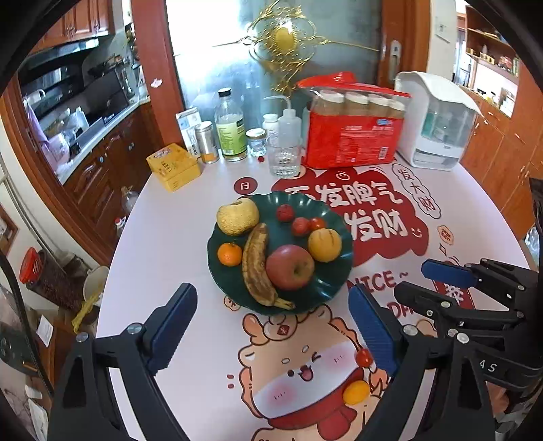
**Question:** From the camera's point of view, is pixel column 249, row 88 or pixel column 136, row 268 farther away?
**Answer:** pixel column 249, row 88

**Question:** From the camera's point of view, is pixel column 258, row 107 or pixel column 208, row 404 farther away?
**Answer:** pixel column 258, row 107

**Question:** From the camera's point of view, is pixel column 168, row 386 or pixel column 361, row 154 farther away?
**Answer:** pixel column 361, row 154

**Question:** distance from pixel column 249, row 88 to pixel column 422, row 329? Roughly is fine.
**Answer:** 0.70 m

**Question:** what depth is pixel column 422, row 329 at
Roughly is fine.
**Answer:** 0.24 m

